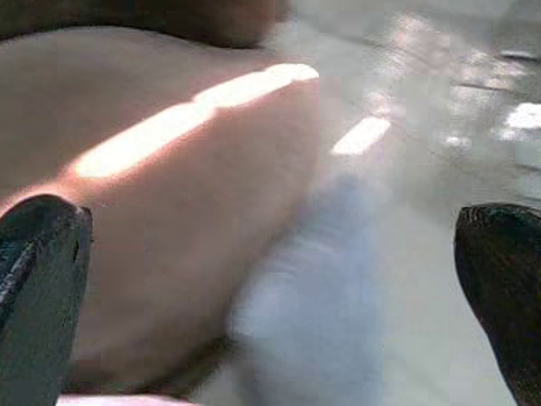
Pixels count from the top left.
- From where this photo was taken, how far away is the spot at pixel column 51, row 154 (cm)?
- approx. 58.8 cm
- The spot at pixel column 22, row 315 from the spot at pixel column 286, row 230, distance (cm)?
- approx. 60.3 cm
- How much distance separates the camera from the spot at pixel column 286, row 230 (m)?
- approx. 0.669 m
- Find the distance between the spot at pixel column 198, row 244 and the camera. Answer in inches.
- approx. 22.7 in
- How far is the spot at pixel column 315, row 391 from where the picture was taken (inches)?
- approx. 24.1 in
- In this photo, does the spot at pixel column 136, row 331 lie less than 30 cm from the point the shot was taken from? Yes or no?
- no
